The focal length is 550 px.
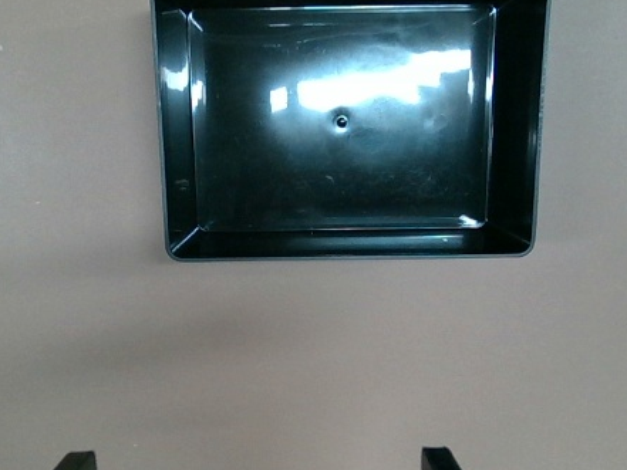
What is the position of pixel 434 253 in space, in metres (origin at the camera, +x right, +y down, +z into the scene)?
(0.108, 0.017, 0.497)

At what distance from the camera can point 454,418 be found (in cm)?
61.2

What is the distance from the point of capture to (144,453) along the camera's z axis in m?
0.617

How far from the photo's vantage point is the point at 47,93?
1.801ft

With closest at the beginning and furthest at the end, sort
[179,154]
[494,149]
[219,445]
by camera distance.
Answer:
[179,154] < [494,149] < [219,445]

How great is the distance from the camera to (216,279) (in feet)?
1.915

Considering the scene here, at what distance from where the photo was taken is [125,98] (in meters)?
0.552

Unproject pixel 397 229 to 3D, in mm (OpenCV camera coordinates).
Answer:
(87, -5, 578)

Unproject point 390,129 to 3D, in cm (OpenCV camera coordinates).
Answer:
(7.7, -10.5, 56.1)

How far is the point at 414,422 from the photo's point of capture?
61.3 centimetres

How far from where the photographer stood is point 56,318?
1.933 feet

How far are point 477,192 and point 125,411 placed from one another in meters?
0.453

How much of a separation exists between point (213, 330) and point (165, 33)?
0.302m

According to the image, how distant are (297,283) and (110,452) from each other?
298 mm

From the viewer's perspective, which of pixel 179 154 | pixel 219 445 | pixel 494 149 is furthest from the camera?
pixel 219 445

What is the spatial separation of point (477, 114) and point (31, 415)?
58.8cm

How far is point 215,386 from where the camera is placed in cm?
60.4

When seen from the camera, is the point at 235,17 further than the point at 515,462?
No

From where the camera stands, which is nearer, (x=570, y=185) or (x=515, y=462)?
(x=570, y=185)

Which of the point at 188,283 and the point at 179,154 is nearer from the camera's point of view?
the point at 179,154

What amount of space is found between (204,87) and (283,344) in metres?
0.281

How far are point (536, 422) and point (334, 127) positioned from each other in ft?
1.302

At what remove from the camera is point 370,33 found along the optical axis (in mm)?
547
